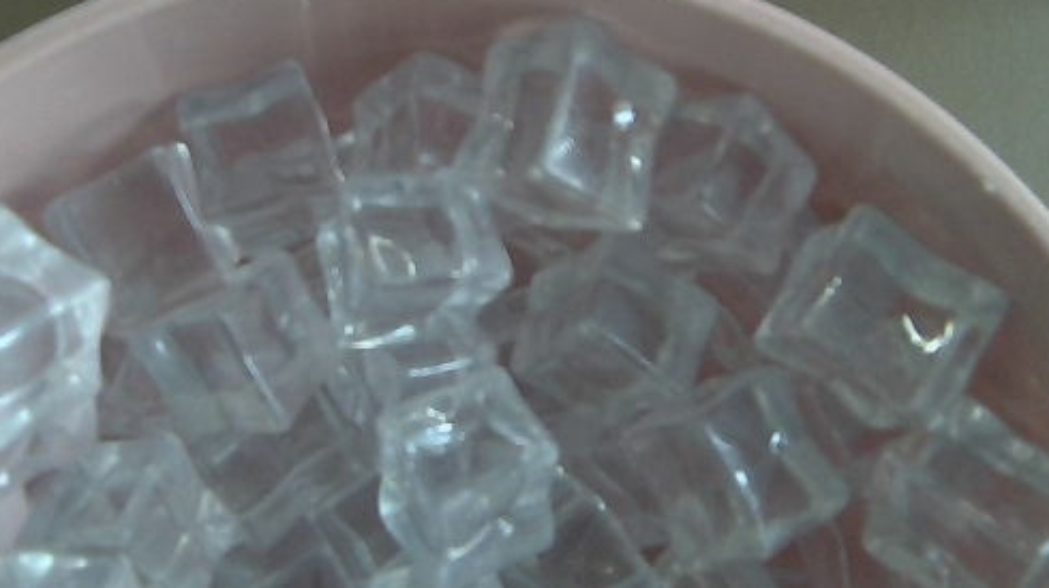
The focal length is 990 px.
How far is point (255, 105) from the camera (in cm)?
14.8
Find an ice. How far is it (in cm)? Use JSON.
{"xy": [467, 465], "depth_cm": 15.8}
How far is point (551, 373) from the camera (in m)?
0.16
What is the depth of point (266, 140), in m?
0.15
